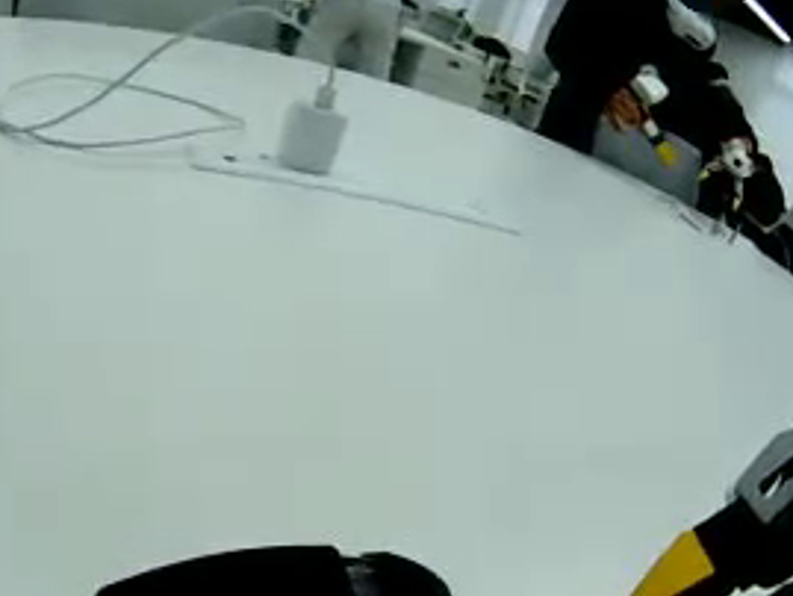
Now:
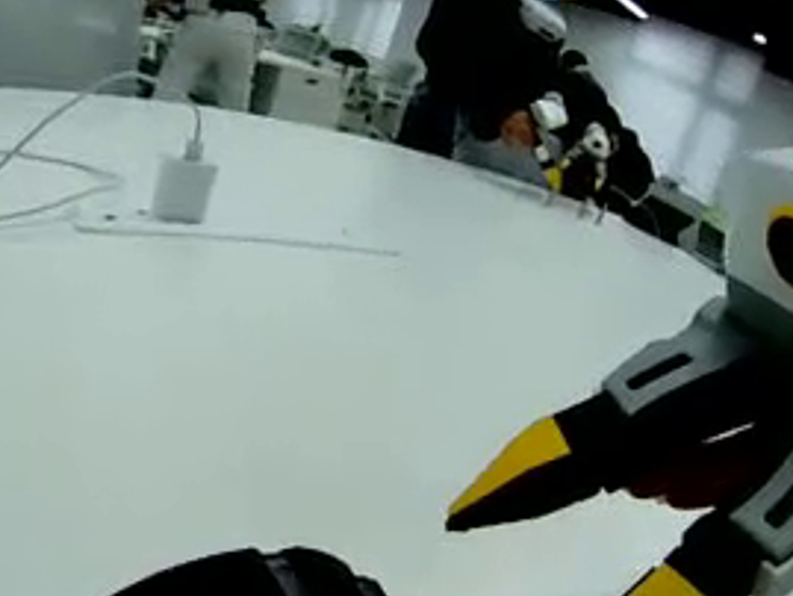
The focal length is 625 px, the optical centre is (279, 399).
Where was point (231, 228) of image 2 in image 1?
[355, 185]
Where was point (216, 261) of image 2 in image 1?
[333, 215]
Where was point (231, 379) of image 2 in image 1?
[339, 339]
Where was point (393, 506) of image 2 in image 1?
[501, 507]
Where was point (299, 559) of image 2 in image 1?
[387, 569]
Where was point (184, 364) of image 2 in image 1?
[289, 316]
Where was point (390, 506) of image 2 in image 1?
[497, 507]
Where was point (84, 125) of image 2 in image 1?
[209, 66]
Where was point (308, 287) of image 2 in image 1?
[433, 257]
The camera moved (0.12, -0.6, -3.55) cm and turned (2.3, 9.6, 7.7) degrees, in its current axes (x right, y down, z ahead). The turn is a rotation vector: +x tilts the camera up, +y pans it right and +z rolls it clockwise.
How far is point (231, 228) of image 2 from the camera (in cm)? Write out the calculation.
In image 1: (355, 185)
Lens distortion: too large to triangulate
Depth ≈ 51.7 cm
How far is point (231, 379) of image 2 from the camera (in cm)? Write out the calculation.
In image 1: (339, 339)
Lens distortion: small
With the camera's turn undone = (339, 339) rotated by (-2.3, -9.6, -7.7) degrees = (227, 364)
Shift in y = 364 - 379 = -15 px
Pixels from centre = 364 - 399 = -35 px
Depth = (focal length · move down - pixels from centre · move ahead) / shift = (625 · (-0.6) - (-35) · (-3.55)) / (-15) = (-375 - 124.25) / (-15) = -499.25 / (-15) = 33.3 cm
